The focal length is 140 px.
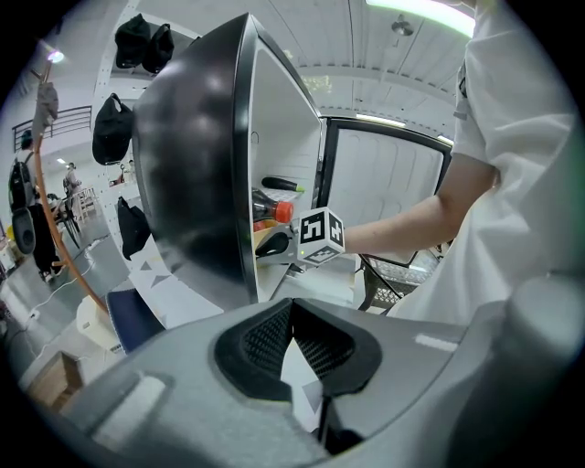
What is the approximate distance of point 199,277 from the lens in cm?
24.2

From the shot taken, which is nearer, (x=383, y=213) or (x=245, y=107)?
(x=245, y=107)

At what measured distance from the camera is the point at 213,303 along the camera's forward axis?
31.1 cm

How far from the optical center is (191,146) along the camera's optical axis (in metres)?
0.118

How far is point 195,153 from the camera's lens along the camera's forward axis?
0.119m

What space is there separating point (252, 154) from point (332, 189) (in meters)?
0.296

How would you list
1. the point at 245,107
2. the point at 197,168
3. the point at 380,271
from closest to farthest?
the point at 245,107 → the point at 197,168 → the point at 380,271

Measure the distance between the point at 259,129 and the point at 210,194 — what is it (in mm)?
413

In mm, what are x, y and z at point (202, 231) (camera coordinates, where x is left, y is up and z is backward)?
(121, 1, -168)

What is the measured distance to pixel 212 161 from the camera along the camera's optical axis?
11.6 centimetres

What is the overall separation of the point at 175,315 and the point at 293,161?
0.592 m

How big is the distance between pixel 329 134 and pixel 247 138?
375 millimetres

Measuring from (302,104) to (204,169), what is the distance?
0.878ft

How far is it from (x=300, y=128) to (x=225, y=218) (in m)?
0.425

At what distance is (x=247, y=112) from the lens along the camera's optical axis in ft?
0.333

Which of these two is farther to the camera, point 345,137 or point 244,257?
point 345,137

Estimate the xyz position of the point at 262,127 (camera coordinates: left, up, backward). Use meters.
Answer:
(0.100, 0.357, -0.399)

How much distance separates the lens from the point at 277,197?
0.392 meters

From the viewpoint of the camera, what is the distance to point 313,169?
0.448 metres

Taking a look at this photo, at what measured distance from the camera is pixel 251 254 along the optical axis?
0.574ft

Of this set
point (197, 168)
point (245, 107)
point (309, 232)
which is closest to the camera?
point (245, 107)

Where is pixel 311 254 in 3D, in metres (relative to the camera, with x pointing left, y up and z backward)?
(-0.033, -0.038, -0.232)

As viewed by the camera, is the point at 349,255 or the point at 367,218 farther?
the point at 349,255
